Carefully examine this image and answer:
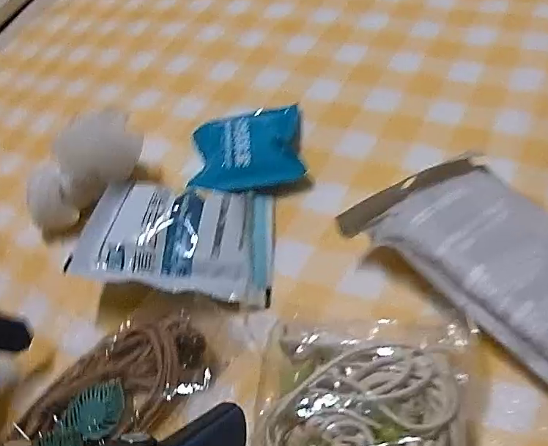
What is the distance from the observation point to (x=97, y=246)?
25.6 centimetres

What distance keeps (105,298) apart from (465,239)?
0.175 metres

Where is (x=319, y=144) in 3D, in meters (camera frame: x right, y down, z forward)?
(0.024, -0.044, 0.301)

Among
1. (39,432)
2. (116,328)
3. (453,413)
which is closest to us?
(453,413)

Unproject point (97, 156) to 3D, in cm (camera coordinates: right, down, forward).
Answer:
(-9.4, -3.6, 27.7)

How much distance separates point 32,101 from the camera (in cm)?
40.4

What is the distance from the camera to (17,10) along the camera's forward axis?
0.540 metres

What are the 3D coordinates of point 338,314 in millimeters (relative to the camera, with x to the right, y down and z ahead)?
(27, 39, 230)

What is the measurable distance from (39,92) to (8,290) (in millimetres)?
194

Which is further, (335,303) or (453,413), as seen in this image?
(335,303)

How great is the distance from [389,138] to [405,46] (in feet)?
0.287

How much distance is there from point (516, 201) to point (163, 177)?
193 mm

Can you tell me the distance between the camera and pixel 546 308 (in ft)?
0.588

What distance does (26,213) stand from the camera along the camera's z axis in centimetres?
32.0

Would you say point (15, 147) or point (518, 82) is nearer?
point (518, 82)

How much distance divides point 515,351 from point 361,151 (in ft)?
0.478

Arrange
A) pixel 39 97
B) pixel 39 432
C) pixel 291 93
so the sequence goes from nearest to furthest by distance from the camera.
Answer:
pixel 39 432
pixel 291 93
pixel 39 97

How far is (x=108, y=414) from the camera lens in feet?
0.711

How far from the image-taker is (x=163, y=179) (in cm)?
31.0

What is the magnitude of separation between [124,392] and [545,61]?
29.5cm

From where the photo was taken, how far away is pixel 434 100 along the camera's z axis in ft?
0.982

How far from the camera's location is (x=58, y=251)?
0.292 m

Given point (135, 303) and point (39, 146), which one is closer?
point (135, 303)
